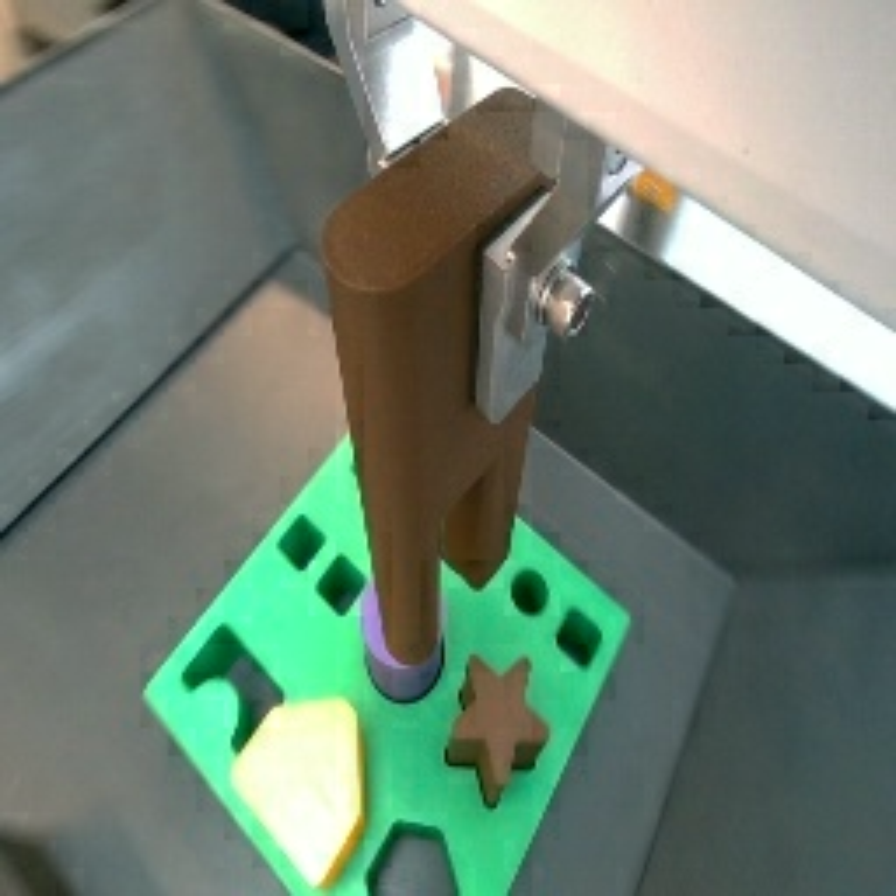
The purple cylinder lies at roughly 319 mm from the camera.
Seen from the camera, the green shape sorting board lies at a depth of 369 mm.
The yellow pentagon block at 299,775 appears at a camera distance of 279 mm.
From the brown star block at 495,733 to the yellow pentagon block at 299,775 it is 103 mm.
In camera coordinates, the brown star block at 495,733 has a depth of 291 mm.
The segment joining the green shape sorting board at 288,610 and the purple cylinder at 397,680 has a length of 94 mm.
